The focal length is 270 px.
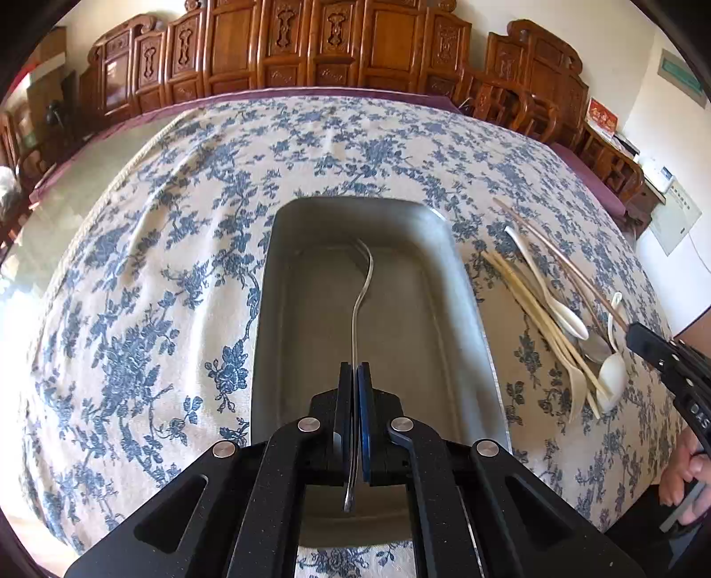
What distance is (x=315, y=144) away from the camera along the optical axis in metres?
0.34

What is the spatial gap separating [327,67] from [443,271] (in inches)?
46.58

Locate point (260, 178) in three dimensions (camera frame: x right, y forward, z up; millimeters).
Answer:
(-110, 280, 144)

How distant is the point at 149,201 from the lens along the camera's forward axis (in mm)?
252

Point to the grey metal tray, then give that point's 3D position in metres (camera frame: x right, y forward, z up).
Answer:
(275,311), at (-0.051, 0.171, -0.006)

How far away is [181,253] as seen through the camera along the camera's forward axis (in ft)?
0.70

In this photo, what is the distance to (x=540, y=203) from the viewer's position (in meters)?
0.33

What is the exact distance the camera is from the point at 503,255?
25.3 cm

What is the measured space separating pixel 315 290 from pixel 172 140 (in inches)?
17.02

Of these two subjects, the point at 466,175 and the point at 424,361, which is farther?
the point at 466,175

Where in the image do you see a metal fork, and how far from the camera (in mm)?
[355,333], 187 mm

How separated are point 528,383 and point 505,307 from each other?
2.80 inches

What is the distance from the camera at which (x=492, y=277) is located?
9.17 inches

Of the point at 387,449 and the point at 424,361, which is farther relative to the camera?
the point at 424,361

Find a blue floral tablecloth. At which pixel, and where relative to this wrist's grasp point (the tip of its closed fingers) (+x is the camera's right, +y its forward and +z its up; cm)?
(155, 266), offset (-18.5, 7.2, 6.8)

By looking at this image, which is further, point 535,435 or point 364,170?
point 364,170

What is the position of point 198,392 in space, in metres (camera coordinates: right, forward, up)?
(-0.104, 0.154, -0.060)

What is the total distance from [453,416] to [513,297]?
0.425 feet

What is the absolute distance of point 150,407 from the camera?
0.14 m

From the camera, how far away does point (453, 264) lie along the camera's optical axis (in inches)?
6.77
